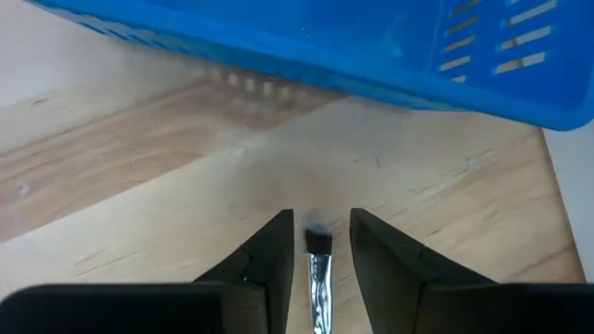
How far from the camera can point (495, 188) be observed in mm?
127

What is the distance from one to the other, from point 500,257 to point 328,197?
0.264 feet

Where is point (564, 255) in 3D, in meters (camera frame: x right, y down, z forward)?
(0.117, 0.038, 0.131)

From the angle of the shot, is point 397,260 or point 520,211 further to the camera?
point 520,211

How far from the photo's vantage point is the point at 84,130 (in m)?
0.109

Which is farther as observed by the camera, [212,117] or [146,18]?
[212,117]

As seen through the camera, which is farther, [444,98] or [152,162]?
[152,162]

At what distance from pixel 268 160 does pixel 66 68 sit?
0.264 ft

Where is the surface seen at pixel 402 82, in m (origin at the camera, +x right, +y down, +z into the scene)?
(0.021, -0.018, 0.062)

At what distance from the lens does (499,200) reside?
127mm

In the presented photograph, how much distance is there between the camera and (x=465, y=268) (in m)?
0.064

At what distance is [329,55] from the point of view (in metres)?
0.060

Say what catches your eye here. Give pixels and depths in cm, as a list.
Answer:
- paintbrush (317, 264): 11.8 cm

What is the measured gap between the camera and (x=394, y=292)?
0.070 m

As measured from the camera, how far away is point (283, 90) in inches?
4.58

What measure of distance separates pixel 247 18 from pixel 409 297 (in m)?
0.108

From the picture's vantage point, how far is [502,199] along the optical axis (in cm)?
12.7
